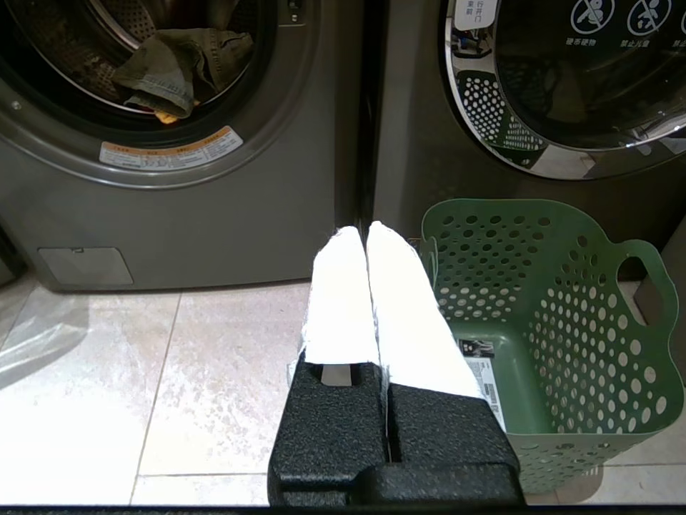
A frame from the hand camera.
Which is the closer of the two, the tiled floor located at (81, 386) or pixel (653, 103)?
pixel (653, 103)
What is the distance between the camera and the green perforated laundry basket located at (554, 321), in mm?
roughly 800 millimetres
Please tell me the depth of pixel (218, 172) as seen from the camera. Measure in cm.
roughly 78.1 centimetres
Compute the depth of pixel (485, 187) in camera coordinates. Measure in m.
roughly 0.814 metres
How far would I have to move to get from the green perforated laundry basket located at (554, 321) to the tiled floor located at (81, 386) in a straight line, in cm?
roughly 86.7 centimetres
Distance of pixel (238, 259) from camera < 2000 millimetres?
yes
